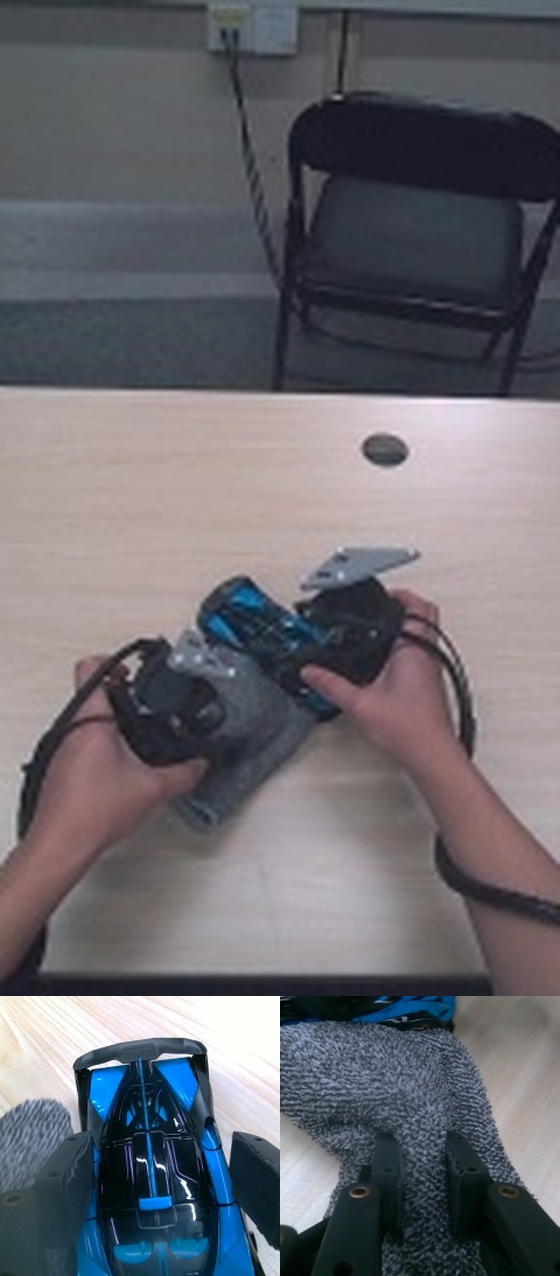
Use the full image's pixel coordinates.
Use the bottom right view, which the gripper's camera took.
| farther of the spot at 280,1042 and the spot at 403,1043 | The spot at 403,1043 |
| the spot at 310,1080 depth value | 0.075 m |
| range the spot at 500,1258 to the grey terry cloth at 382,1084 | 0.061 m |
| lens-to-spot at 295,1129 distance | 0.119 m |
| depth to the grey terry cloth at 382,1084 | 0.083 m |
